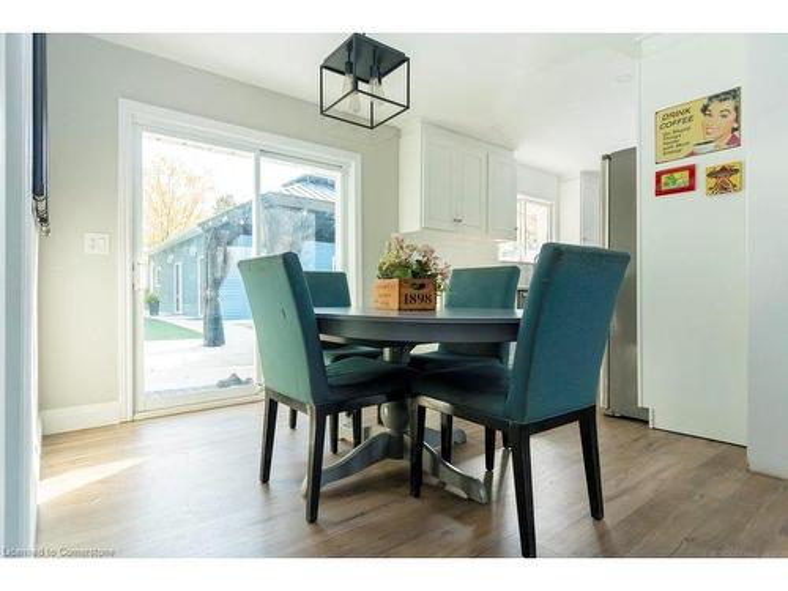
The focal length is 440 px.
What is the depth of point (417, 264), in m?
1.89
